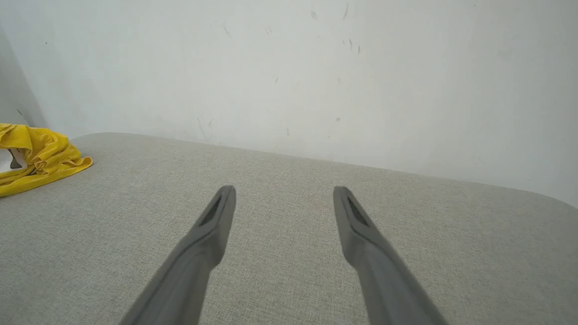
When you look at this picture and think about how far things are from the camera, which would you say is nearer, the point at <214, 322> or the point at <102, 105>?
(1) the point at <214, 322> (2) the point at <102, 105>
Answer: 1
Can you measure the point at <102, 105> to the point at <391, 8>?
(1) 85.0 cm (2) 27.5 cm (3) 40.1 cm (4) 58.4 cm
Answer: 1
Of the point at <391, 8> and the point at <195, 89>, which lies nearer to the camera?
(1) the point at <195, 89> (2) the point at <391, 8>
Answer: 2
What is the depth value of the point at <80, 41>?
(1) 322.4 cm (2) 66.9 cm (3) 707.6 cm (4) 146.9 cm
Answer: 2
